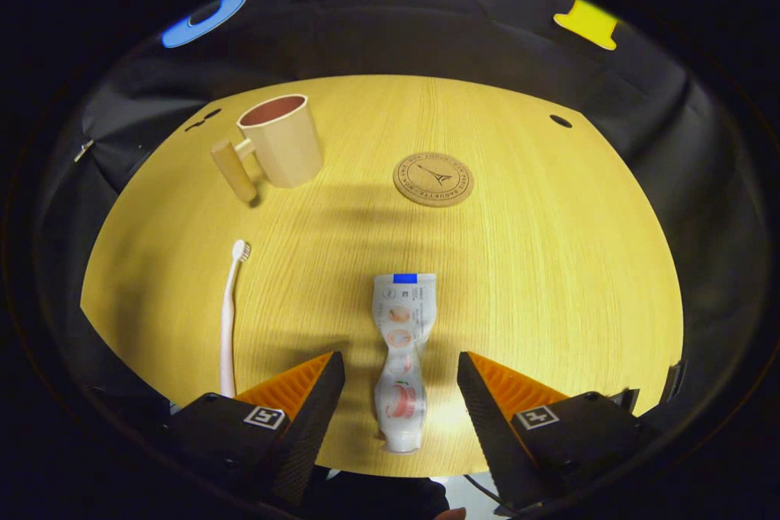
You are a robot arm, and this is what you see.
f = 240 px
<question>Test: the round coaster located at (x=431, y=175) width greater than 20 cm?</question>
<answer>No</answer>
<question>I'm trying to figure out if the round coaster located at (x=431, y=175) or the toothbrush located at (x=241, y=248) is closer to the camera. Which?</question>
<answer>The toothbrush</answer>
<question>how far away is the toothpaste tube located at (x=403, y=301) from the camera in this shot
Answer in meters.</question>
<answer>0.177 m</answer>
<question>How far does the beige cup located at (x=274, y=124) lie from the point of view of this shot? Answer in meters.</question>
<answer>0.175 m</answer>
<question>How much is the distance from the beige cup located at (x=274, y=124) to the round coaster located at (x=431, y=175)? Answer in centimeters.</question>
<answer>17.6 cm</answer>
